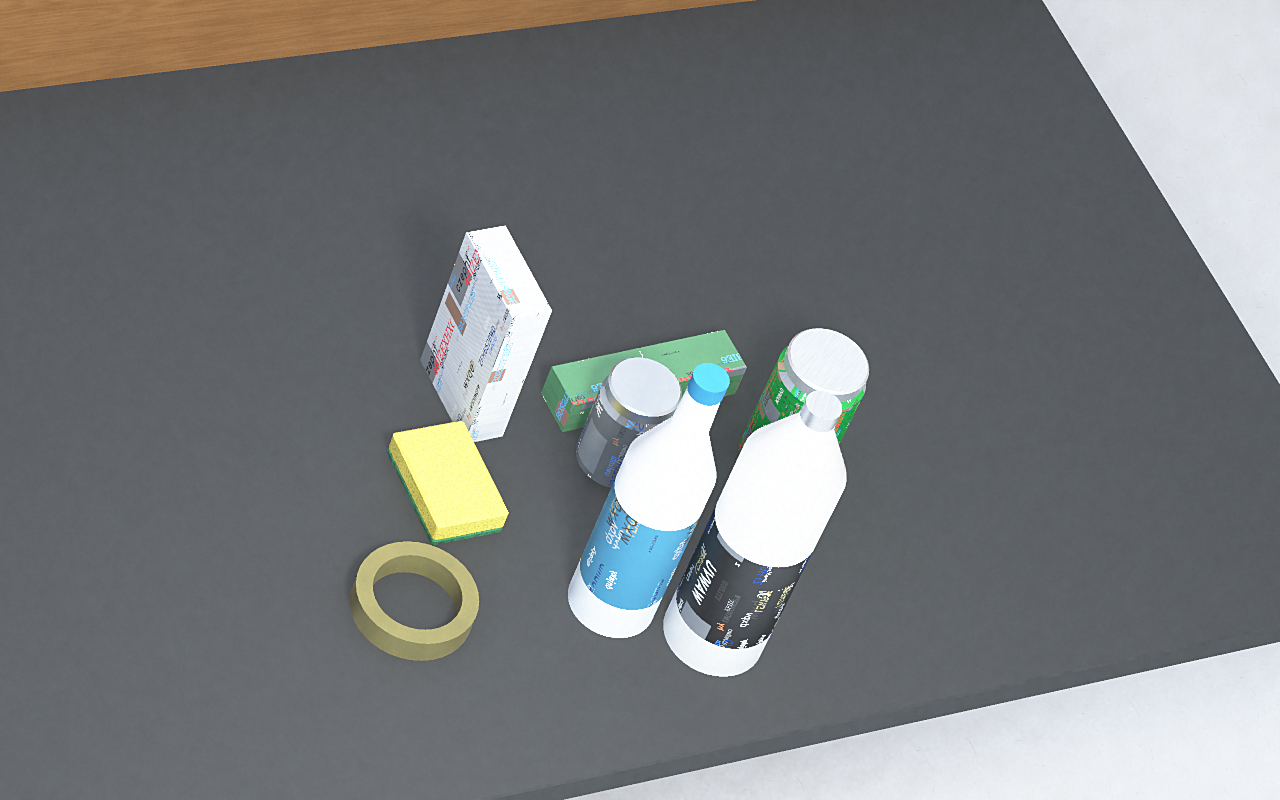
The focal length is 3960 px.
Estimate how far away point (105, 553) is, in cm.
323.2
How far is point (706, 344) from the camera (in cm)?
350.7
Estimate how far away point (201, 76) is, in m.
3.602
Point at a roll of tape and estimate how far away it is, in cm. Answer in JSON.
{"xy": [403, 635], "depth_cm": 323.1}
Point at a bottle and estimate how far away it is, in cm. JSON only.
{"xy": [649, 514], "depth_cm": 319.8}
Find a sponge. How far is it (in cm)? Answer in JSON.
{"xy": [447, 482], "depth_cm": 334.3}
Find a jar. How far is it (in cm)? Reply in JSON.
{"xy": [625, 414], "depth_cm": 335.1}
